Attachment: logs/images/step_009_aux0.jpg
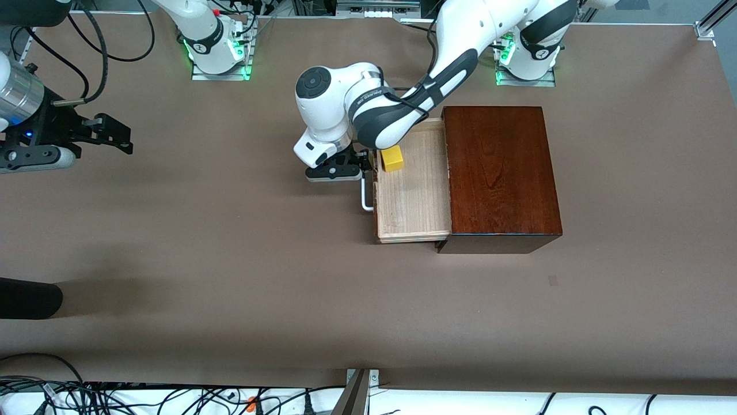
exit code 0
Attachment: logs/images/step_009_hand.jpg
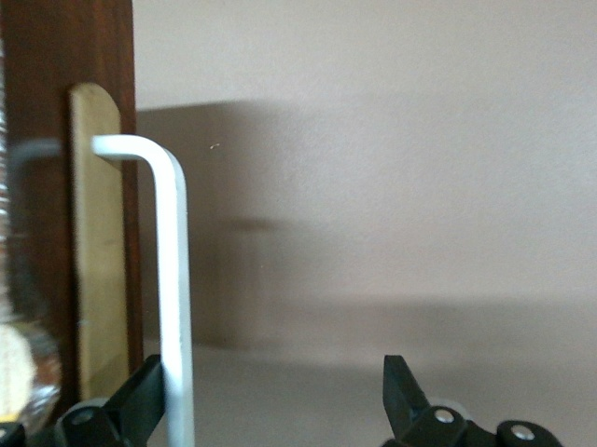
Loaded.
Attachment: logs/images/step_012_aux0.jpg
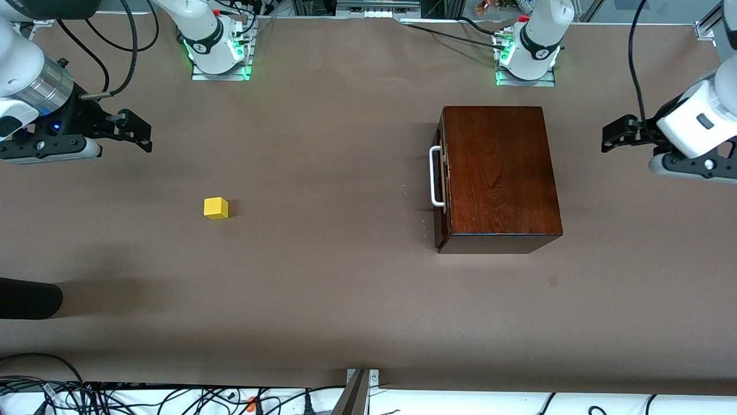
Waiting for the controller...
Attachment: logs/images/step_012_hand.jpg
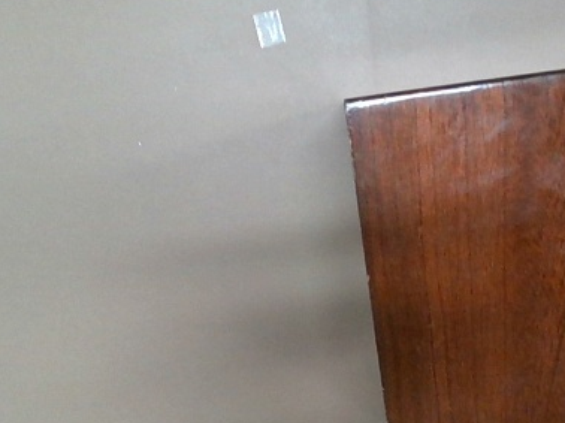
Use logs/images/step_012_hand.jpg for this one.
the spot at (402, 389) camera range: 14.9 inches
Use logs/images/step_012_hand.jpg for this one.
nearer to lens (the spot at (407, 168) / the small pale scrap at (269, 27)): the spot at (407, 168)
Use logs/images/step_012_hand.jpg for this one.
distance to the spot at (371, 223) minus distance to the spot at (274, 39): -7.6 inches
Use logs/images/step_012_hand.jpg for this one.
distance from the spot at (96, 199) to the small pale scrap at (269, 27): 9.4 inches
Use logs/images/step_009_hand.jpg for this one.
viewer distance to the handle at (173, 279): 5.4 inches
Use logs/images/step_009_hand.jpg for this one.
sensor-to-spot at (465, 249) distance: 9.9 inches
